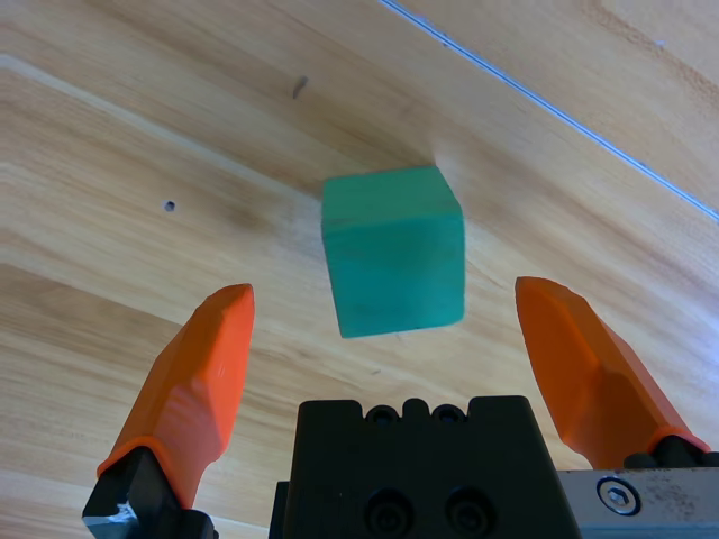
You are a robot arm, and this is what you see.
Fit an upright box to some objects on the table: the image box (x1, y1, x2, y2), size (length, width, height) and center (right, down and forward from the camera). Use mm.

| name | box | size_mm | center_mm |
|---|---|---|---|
| green cube | [322, 166, 465, 338] | [40, 39, 41] | [10, -8, 148] |

